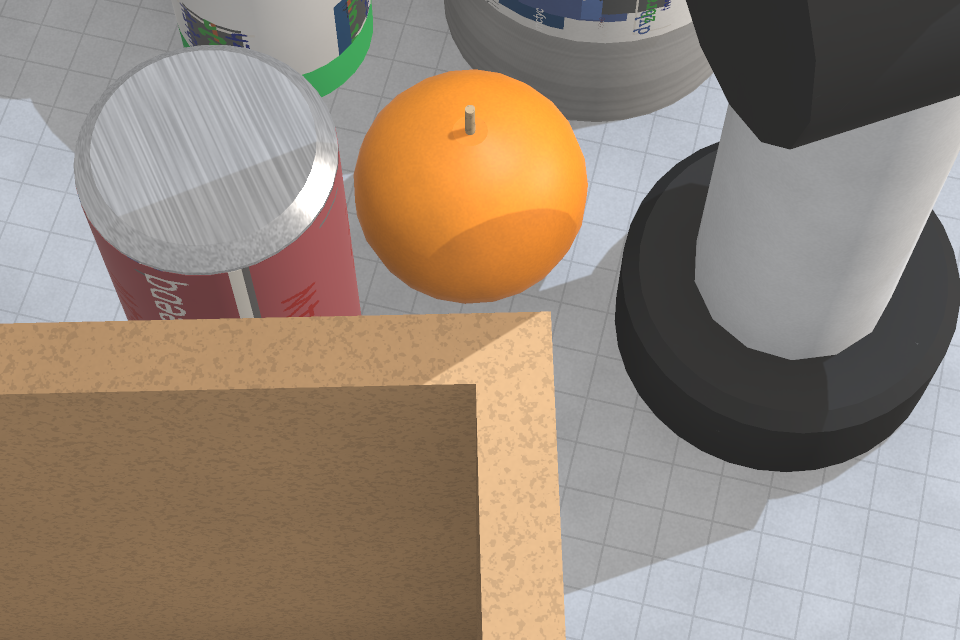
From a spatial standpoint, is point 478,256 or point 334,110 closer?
point 478,256

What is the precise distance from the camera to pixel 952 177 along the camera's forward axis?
51.3 cm

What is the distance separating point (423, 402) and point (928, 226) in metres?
0.206

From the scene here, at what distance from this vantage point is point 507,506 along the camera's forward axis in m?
0.292

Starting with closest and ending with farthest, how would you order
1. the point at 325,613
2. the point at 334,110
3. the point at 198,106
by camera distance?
1. the point at 198,106
2. the point at 325,613
3. the point at 334,110

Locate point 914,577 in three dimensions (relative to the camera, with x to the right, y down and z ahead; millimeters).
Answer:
(110, 65, 463)

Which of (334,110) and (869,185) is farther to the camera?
(334,110)

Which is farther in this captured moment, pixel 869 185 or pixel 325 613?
pixel 325 613

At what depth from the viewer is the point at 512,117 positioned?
45.7 cm

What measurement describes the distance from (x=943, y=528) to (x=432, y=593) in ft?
0.472

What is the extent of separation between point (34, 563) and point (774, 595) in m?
0.187

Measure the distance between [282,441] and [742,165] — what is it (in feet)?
0.423

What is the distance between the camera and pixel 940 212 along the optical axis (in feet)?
1.668

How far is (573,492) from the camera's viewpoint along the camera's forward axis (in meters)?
0.473

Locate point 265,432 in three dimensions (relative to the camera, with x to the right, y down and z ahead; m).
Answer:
(-0.037, 0.020, 0.318)

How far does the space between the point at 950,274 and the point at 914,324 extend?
0.018 m

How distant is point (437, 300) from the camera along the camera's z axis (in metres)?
0.496

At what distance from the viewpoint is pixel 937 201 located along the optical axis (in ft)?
1.673

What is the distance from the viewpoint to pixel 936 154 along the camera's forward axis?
1.210 feet

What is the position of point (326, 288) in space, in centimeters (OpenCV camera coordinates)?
(-3.3, -0.7, 38.8)

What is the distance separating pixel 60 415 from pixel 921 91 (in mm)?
160

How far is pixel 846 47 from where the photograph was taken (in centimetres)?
30.5

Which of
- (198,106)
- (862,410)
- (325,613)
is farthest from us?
(862,410)
